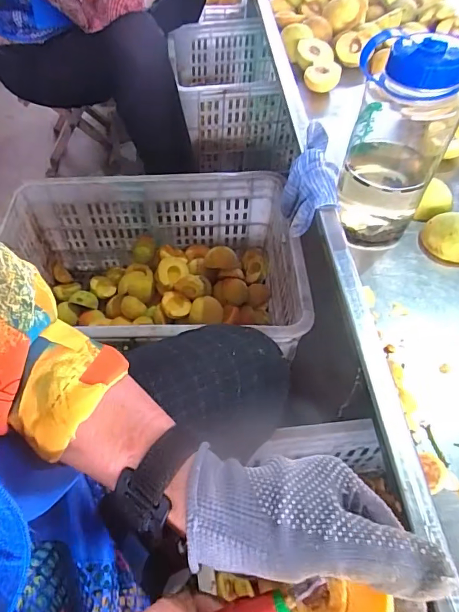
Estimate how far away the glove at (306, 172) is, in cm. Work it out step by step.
Opposite edges: (310, 122), (307, 230)
Actual size ≈ 13.7 cm
Apparent size = √((310 - 307)² + (230 - 122)²) = 108 px
Focal length ≈ 420 px
Depth = focal length × actual size / apparent size = 420 × 13.7 / 108 = 53.3 cm
